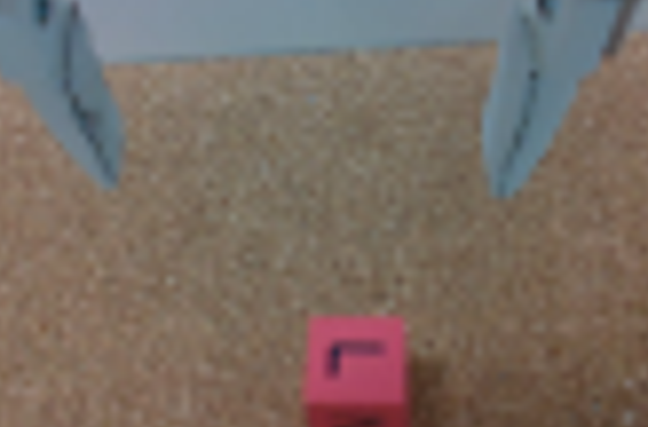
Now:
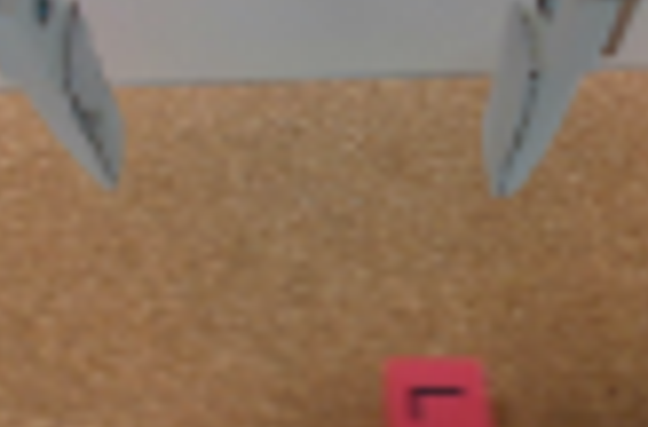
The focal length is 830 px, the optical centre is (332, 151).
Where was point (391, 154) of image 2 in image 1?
[358, 124]
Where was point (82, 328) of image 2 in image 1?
[41, 291]
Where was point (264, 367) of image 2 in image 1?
[207, 329]
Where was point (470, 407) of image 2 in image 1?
[382, 362]
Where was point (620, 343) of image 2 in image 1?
[569, 308]
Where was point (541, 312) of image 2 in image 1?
[490, 276]
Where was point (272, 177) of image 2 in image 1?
[238, 149]
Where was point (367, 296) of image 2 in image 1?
[316, 261]
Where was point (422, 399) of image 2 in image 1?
[342, 355]
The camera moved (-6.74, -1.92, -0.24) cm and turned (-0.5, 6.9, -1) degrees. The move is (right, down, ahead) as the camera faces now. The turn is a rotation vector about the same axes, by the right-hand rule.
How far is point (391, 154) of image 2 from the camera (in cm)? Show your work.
Match in image 1: (358, 124)
Lens distortion: small
Corrected for the turn = (358, 124) rotated by (0.5, -6.9, 1) degrees = (258, 116)
Shift in x = 258 - 391 = -133 px
Pixels from centre = 258 - 332 = -74 px
Depth = (focal length × move right - pixels from centre × move ahead) / shift = (830 × (-6.74) - (-74) × (-0.24)) / (-133) = (-5594.2 - 17.76) / (-133) = -5611.96 / (-133) = 42.2 cm
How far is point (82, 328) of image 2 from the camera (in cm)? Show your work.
Match in image 1: (41, 291)
Lens distortion: small
Corrected for the turn = (41, 291) rotated by (0.5, -6.9, 1) degrees = (-79, 284)
Shift in x = -79 - 82 = -161 px
Pixels from centre = -79 - 332 = -411 px
Depth = (focal length × move right - pixels from centre × move ahead) / shift = (830 × (-6.74) - (-411) × (-0.24)) / (-161) = (-5594.2 - 98.64) / (-161) = -5692.84 / (-161) = 35.4 cm
